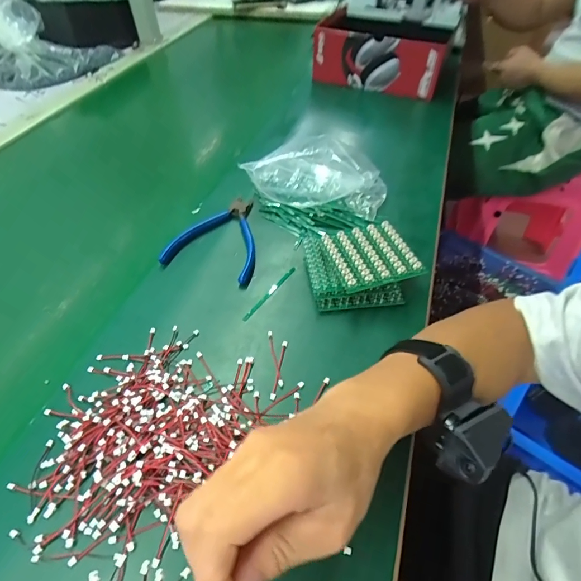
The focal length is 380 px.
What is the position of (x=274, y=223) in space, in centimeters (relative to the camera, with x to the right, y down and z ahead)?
(-2.1, -8.4, 47.9)

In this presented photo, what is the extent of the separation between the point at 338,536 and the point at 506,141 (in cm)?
113.7

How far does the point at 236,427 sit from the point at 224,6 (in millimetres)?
1300

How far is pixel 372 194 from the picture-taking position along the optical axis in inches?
19.73

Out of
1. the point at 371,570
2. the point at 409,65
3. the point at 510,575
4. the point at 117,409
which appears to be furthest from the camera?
the point at 409,65

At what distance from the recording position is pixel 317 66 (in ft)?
2.480

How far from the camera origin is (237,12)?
1.180m

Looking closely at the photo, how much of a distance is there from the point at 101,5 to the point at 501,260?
117.5 centimetres

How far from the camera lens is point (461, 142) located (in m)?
1.036

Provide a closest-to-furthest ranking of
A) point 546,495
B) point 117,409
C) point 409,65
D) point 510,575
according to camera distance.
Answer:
point 117,409, point 510,575, point 546,495, point 409,65

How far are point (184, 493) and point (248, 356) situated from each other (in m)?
0.121

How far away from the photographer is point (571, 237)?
1.159 metres

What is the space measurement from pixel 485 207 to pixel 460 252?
251mm

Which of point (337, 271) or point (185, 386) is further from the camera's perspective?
point (337, 271)

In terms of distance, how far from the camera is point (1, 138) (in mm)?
644

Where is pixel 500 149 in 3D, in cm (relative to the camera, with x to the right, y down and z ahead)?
(57.1, -38.1, 103.5)

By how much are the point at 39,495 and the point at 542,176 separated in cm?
125.6

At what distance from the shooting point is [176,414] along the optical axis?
308 mm

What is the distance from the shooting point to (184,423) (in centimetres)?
30.5

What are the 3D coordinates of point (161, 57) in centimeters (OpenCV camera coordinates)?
(-34.5, -62.3, 101.8)

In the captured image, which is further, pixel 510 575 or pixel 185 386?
pixel 510 575

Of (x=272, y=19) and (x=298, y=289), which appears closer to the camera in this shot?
(x=298, y=289)

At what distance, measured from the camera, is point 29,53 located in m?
0.799
